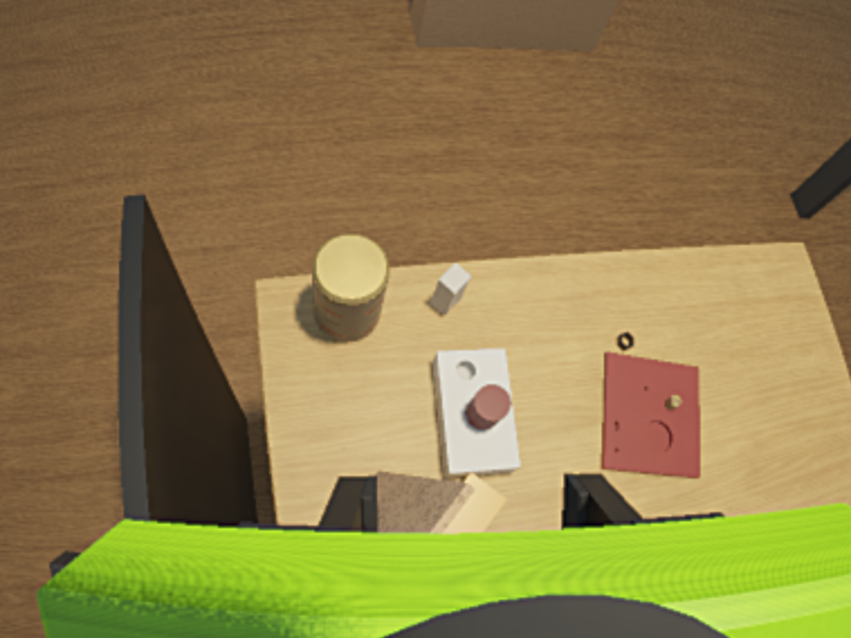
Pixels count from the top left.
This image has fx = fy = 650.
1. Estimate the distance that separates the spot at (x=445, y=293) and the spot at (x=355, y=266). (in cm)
11.5
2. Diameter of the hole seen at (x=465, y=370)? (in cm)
2.2
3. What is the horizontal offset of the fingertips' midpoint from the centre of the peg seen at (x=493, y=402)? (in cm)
19.1
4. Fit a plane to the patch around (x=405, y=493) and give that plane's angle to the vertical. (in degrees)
18
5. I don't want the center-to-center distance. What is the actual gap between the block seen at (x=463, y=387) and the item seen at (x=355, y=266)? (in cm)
7.0
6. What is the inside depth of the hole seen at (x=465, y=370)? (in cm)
2.0
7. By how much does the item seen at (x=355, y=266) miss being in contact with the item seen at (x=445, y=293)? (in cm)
5.5
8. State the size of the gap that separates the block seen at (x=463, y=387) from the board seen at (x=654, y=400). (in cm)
10.1
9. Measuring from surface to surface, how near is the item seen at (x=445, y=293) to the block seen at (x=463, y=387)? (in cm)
5.1
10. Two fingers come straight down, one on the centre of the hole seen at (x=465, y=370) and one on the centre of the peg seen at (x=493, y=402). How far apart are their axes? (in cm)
4.8
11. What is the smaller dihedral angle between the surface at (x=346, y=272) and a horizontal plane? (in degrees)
0
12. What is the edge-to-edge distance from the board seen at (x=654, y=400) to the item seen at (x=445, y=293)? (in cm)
17.8
